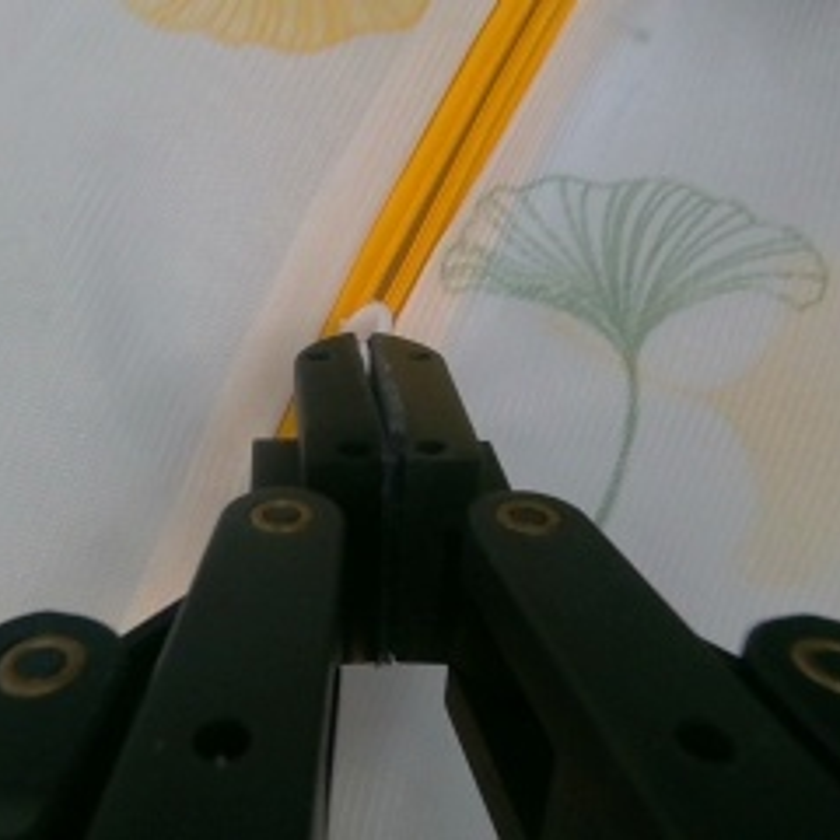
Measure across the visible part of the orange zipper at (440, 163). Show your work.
Actual size: about 1.1 cm
Opposite edges: (415, 149), (473, 181)
Size in pixels = sqrt((473 - 415)^2 + (181 - 149)^2) = 66 px
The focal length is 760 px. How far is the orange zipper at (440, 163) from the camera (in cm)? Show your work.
Distance = focal length * actual size / size in pixels = 760 * 1.1 / 66 = 12.7 cm
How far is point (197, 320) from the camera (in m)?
0.115
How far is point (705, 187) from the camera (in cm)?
13.0
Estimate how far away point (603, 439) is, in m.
0.118
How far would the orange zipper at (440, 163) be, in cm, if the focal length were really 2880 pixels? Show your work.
Distance = focal length * actual size / size in pixels = 2880 * 1.1 / 66 = 48.0 cm
